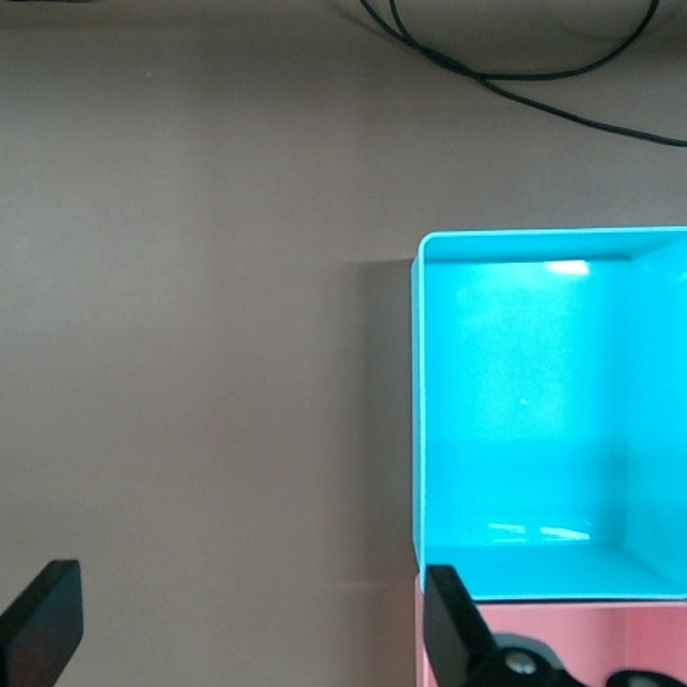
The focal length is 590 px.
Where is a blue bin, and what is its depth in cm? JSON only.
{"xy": [559, 340], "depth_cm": 59.3}
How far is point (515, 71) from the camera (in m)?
0.579
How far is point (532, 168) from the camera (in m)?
0.584
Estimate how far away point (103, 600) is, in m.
0.628
